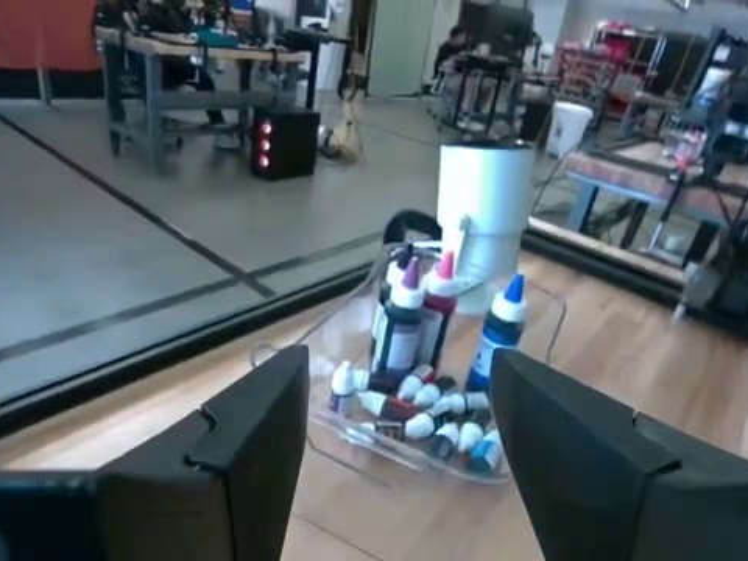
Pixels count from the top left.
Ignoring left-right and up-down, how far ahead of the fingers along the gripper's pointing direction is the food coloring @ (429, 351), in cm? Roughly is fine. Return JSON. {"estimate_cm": 33}
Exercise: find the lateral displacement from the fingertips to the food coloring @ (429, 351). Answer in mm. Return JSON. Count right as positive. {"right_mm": 51}
